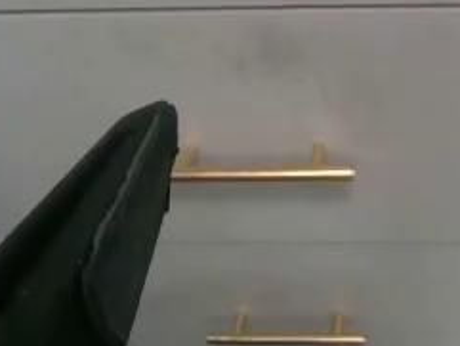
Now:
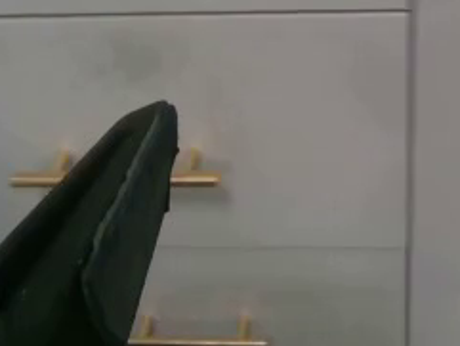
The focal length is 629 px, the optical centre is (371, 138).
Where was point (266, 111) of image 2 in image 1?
[397, 107]
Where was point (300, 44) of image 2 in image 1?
[445, 40]
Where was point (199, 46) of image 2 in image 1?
[343, 42]
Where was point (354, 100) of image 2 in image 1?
out of view
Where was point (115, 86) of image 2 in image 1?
[250, 82]
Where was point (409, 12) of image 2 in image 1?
out of view
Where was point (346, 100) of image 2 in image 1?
out of view
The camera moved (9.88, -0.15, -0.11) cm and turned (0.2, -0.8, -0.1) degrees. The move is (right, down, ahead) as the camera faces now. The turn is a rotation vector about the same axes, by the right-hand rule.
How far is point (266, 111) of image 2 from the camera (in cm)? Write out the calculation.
In image 1: (397, 107)
Lens distortion: small
With the camera's turn undone = (397, 107) rotated by (-0.2, 0.8, 0.1) degrees = (406, 109)
Disparity in x = 406 - 266 = 140 px
Pixels from centre = 406 - 371 = 35 px
Depth = (focal length * move right - pixels from centre * move ahead) / disparity = (629 * 9.88 - 35 * (-0.11)) / 140 = (6214.52 - (-3.85)) / 140 = 6218.37 / 140 = 44.4 cm
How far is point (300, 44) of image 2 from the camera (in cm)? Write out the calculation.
In image 1: (445, 40)
Lens distortion: small
With the camera's turn undone = (445, 40) rotated by (-0.2, 0.8, 0.1) degrees = (454, 42)
Disparity in x = 454 - 300 = 154 px
Pixels from centre = 454 - 371 = 83 px
Depth = (focal length * move right - pixels from centre * move ahead) / disparity = (629 * 9.88 - 83 * (-0.11)) / 154 = (6214.52 - (-9.13)) / 154 = 6223.65 / 154 = 40.4 cm
